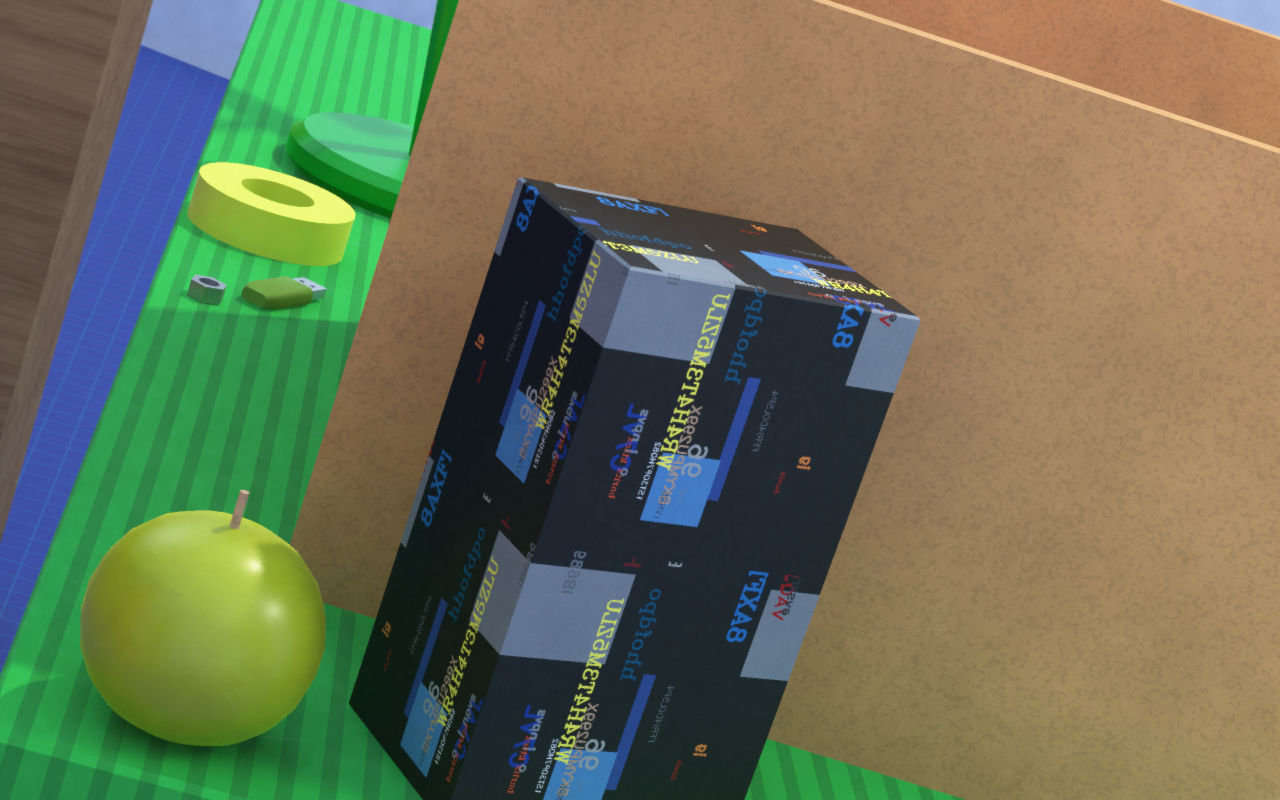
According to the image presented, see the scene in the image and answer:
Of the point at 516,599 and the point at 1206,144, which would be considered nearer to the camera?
the point at 516,599

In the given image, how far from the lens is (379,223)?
1.351 meters

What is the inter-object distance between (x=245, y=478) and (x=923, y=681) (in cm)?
23.6

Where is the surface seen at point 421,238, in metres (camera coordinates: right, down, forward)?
(-0.064, -0.047, 0.884)

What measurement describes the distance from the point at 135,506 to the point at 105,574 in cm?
16.4

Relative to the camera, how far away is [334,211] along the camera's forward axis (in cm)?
127.1

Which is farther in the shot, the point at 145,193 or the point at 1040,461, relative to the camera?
the point at 145,193

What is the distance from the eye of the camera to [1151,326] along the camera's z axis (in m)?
0.890

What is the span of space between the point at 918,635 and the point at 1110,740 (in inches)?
2.72

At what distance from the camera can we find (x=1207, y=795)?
0.934 meters

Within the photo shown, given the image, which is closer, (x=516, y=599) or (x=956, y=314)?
(x=516, y=599)

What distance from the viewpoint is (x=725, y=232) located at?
2.701 ft

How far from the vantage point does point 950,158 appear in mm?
876

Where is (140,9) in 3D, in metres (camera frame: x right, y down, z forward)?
(-0.399, -0.312, 2.414)

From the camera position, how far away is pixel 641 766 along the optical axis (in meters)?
0.822

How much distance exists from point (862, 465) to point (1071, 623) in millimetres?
135

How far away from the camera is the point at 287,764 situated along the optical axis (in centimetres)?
80.5
